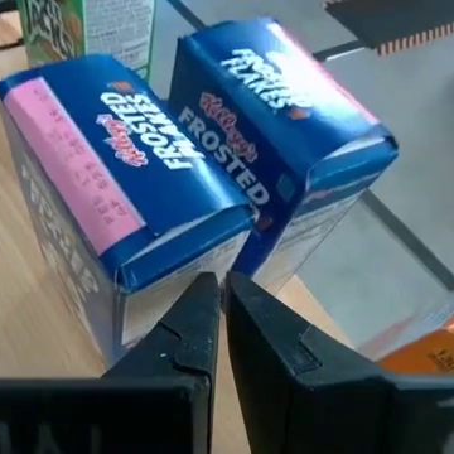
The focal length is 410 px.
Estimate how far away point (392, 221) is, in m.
1.558
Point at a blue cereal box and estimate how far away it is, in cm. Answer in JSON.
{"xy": [298, 143], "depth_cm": 11.6}
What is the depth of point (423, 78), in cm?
209.6
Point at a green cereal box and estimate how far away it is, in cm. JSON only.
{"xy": [71, 27], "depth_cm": 18.3}
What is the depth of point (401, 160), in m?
1.742
